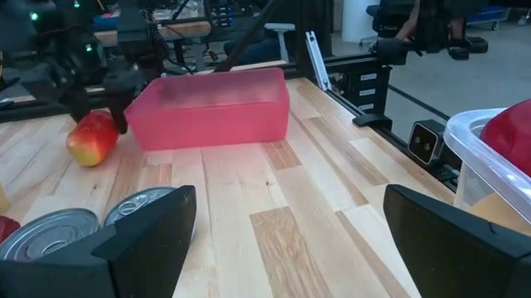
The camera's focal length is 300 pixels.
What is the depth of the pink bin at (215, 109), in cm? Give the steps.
True span ≈ 24.0 cm
Edges: (125, 116), (289, 103)
Apparent span = √((289 − 125)² + (116 − 103)²) = 165 px
Distance = focal length × true span / apparent span = 300 × 24.0 / 165 = 43.6 cm
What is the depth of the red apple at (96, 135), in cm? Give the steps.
True span ≈ 7.8 cm
Edges: (74, 158), (112, 119)
Apparent span = √((112 − 74)² + (158 − 119)²) = 54 px
Distance = focal length × true span / apparent span = 300 × 7.8 / 54 = 43.3 cm
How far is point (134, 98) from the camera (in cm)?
48.2
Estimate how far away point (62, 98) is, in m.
0.457
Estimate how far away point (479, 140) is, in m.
0.153
